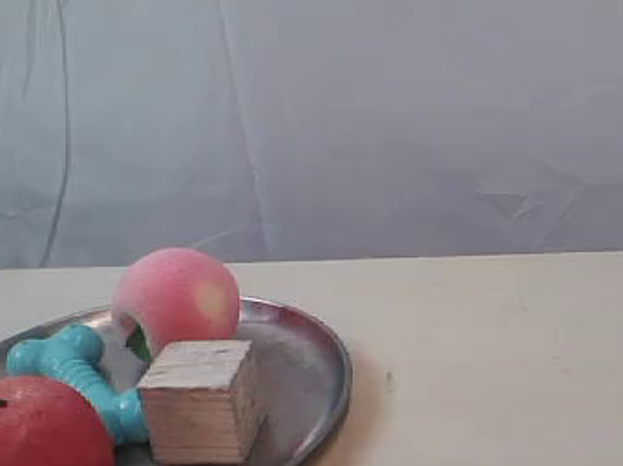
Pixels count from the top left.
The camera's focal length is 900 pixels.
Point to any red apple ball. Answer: (21, 461)
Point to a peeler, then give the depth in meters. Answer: I can't tell, because I don't see any peeler.
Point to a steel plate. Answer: (302, 410)
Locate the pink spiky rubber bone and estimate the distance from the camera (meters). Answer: No pink spiky rubber bone in view, so I can't say.
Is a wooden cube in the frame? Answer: yes
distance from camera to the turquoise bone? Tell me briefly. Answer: About 0.553 m from the camera.
